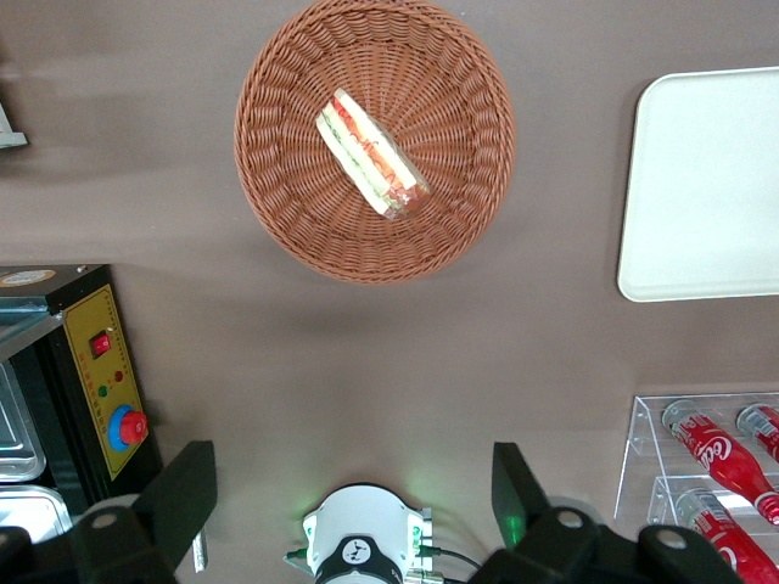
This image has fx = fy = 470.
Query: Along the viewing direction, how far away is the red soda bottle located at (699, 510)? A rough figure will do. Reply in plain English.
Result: 60 cm or so.
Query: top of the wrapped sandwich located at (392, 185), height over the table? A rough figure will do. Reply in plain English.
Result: It reaches 13 cm.
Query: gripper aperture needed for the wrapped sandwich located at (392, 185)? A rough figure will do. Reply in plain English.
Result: Roughly 5 cm.
